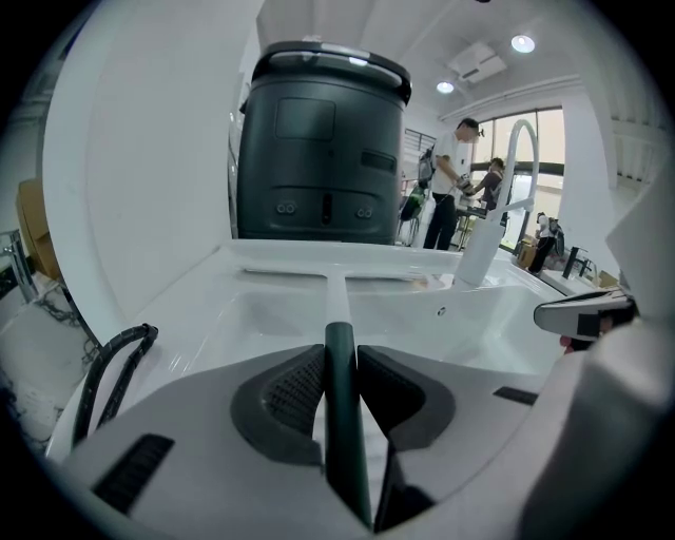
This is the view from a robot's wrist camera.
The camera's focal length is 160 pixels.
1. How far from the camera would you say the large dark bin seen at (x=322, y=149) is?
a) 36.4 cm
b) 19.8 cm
a
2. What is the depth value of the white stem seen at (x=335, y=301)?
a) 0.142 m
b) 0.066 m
a
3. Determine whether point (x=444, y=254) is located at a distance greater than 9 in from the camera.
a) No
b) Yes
b
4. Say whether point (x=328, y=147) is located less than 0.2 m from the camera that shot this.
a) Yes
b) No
b
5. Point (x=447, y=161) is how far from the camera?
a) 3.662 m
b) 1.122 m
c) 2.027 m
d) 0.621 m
b
